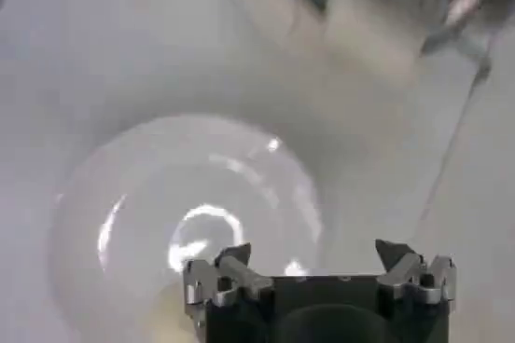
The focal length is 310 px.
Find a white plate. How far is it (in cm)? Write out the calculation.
Location: (196, 185)
Endpoints: (56, 296), (294, 156)
Apparent size = √((294 − 56)² + (296 − 156)²) = 276 px
Physical size ≈ 30.1 cm
Distance = focal length × physical size / apparent size = 310 × 30.1 / 276 = 33.8 cm
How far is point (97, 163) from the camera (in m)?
0.315
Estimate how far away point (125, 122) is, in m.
0.337
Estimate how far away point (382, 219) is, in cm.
47.9
